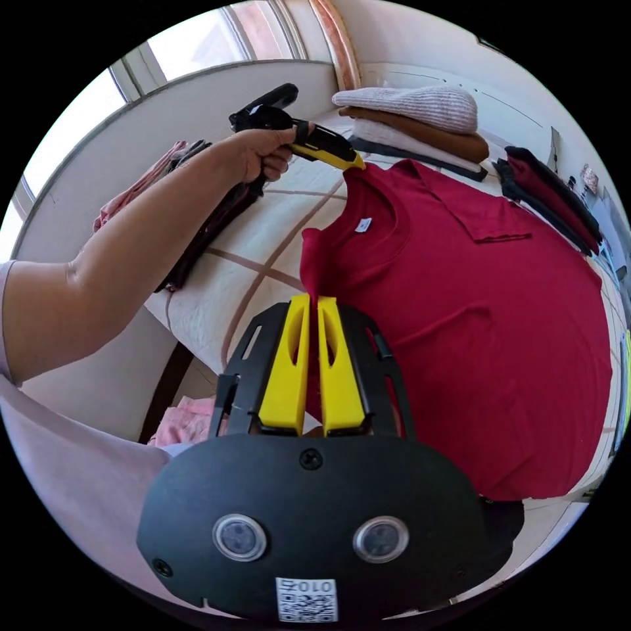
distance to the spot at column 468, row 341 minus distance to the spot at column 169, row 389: -70 cm
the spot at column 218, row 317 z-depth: 25 cm
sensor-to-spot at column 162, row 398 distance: 82 cm
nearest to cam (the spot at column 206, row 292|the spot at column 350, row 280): The spot at column 350, row 280
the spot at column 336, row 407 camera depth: 6 cm
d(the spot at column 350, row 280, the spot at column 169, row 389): 122 cm
